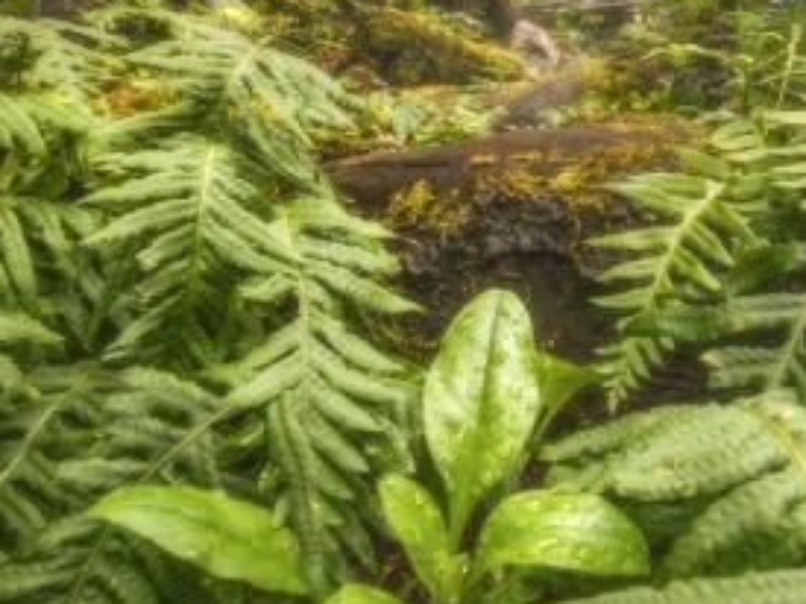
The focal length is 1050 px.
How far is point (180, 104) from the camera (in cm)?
82.8
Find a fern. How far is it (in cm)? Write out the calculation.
Position in the image: (323, 373)
Edges: (320, 200), (326, 573)
Span in pixels = sqrt((326 - 320)^2 + (573 - 200)^2) = 373 px
Actual span ≈ 22.7 cm
Distance = focal length * actual span / span in pixels = 1050 * 22.7 / 373 = 63.9 cm
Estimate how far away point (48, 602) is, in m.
0.535
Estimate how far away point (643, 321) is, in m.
0.670
